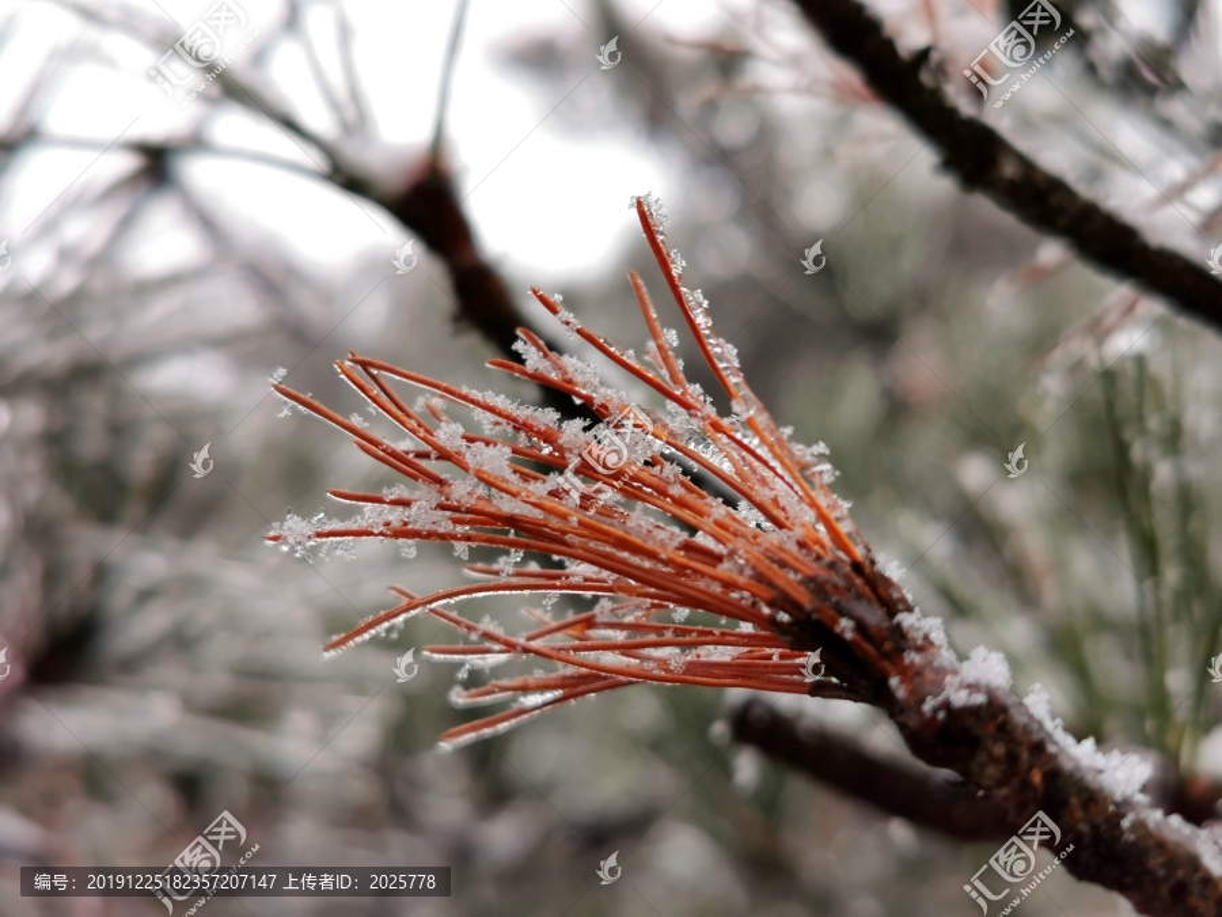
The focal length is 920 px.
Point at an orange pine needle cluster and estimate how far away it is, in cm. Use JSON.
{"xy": [621, 522], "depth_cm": 9.7}
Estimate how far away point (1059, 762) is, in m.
0.097
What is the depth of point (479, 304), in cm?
13.8
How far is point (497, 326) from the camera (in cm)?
13.7
